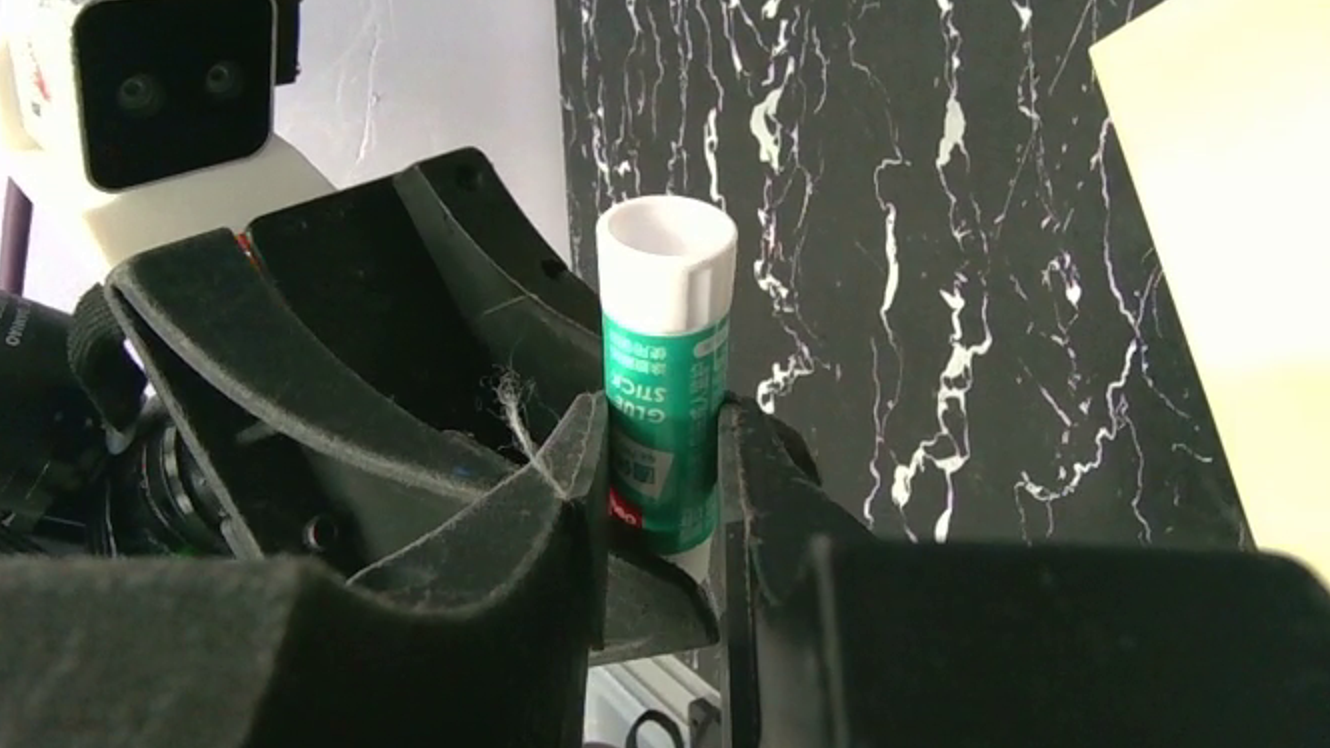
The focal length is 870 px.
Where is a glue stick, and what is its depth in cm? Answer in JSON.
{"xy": [663, 235], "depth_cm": 12.3}
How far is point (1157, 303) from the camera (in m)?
0.292
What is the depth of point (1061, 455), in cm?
33.0
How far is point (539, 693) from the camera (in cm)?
6.3
